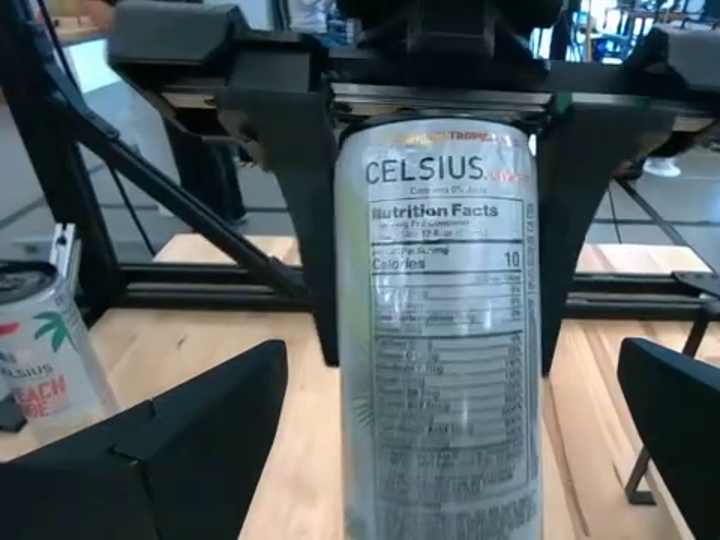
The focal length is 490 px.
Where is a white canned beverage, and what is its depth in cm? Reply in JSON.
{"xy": [438, 285], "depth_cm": 11.5}
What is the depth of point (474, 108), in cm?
14.5
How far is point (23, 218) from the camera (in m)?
2.341
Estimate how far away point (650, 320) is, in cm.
56.3
